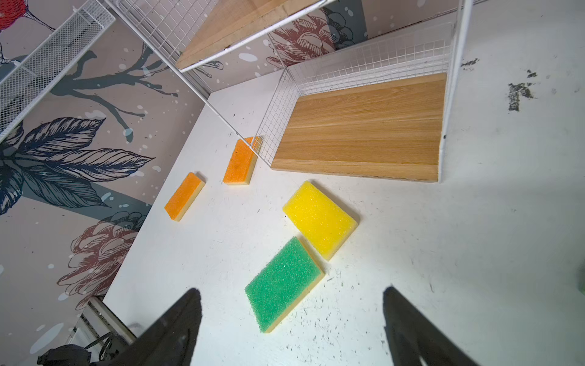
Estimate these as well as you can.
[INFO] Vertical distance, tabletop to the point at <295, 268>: 2.1 cm
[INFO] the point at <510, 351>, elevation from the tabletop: 0.0 cm
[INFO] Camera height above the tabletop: 30.8 cm
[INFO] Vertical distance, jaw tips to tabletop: 21.4 cm
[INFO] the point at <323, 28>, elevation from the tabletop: 3.8 cm
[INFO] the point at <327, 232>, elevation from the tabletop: 2.1 cm
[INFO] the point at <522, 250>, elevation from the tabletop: 0.0 cm
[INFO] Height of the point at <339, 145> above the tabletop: 1.5 cm
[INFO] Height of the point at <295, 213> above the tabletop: 1.9 cm
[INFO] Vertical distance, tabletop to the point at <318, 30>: 3.8 cm
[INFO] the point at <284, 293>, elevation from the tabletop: 2.1 cm
